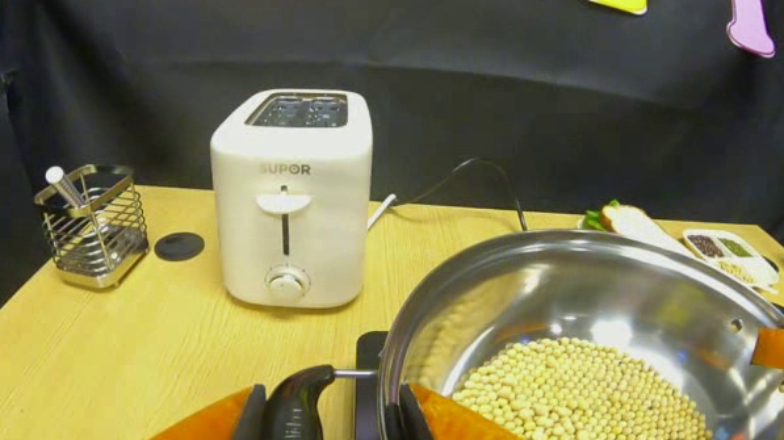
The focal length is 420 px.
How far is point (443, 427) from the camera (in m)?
0.108
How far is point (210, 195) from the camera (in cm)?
52.7
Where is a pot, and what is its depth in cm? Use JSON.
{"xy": [541, 284], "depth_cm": 23.2}
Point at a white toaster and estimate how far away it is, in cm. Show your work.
Position in the image: (290, 143)
Edge pixels: (216, 198), (369, 198)
Size in pixels = 369 - 216 = 153 px
Real size ≈ 10.9 cm
Depth = focal length · real size / size in pixels = 420 · 10.9 / 153 = 29.9 cm
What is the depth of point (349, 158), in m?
0.277
